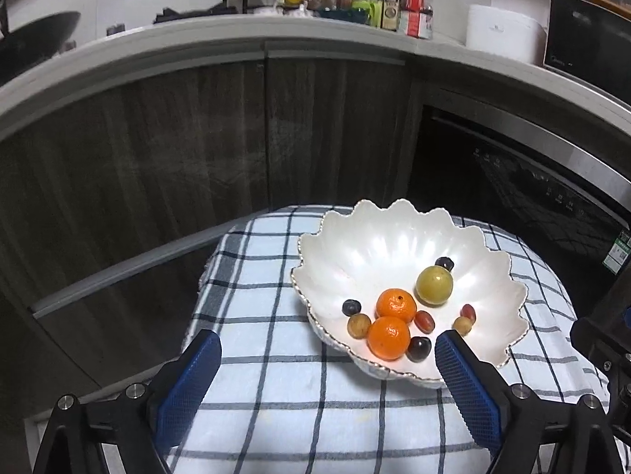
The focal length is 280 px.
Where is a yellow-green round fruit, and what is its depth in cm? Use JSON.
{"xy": [435, 282], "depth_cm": 32.4}
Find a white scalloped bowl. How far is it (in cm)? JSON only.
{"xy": [373, 249], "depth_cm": 40.4}
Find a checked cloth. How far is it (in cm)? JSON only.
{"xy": [299, 445], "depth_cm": 21.2}
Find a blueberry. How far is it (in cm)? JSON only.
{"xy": [350, 307], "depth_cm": 32.1}
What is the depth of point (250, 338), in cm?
29.7
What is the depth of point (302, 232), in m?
0.450
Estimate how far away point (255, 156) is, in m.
0.495
